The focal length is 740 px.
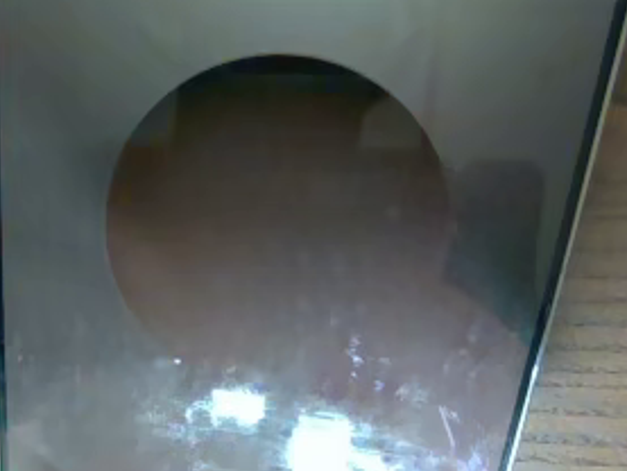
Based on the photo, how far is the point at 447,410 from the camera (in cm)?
10.6

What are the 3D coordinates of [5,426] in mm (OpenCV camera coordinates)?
(-45, 28, 102)

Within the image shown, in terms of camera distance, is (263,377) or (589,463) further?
(589,463)

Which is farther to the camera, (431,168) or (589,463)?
(589,463)

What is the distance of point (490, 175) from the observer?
0.314ft

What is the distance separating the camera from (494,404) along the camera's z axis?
0.349ft

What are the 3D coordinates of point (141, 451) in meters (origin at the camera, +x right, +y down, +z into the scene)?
(-0.025, 0.032, 0.104)

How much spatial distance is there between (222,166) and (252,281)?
16 millimetres

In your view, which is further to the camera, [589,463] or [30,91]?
[589,463]

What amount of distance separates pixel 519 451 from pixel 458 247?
0.142ft

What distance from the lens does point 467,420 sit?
10.7 centimetres

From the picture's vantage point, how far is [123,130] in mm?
90

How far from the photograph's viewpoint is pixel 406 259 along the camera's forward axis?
0.098 m

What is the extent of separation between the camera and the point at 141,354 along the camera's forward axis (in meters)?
0.099

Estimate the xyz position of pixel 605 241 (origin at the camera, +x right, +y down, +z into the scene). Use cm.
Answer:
(4.2, 0.1, 11.2)

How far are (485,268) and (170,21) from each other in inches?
2.00

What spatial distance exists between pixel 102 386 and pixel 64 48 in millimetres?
46

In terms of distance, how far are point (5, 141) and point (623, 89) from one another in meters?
0.082

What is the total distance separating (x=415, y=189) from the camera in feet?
0.313

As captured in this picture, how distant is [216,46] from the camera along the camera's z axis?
0.288ft

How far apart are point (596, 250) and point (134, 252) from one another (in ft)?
0.219
